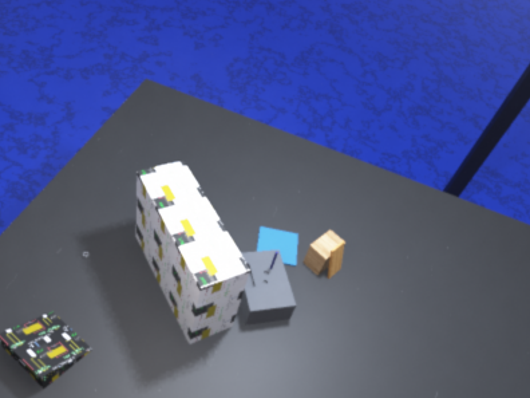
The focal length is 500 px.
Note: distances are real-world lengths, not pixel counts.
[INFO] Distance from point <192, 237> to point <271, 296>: 0.204m
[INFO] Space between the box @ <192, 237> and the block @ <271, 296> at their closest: 0.024m
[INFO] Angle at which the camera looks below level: 46 degrees
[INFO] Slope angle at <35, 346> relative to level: 26 degrees
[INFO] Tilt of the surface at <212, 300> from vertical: 0 degrees
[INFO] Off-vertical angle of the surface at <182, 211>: 90 degrees
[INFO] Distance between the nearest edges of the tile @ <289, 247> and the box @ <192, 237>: 0.113m
